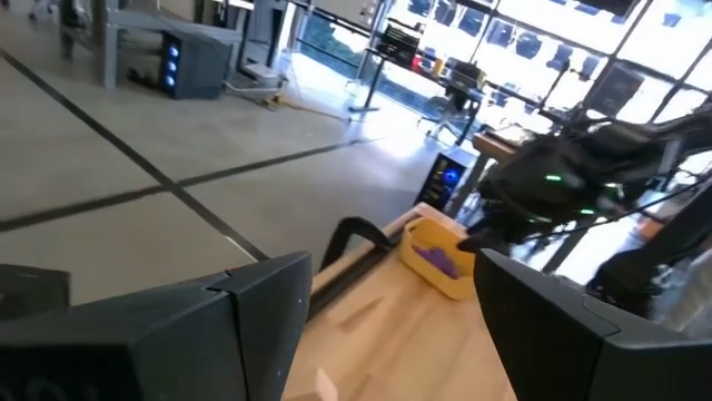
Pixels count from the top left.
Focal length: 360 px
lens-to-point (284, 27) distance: 4.1 meters
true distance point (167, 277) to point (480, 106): 3.6 meters
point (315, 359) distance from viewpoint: 0.4 meters
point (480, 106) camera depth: 4.0 meters
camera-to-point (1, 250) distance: 1.3 meters
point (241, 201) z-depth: 2.1 meters
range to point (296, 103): 4.0 meters
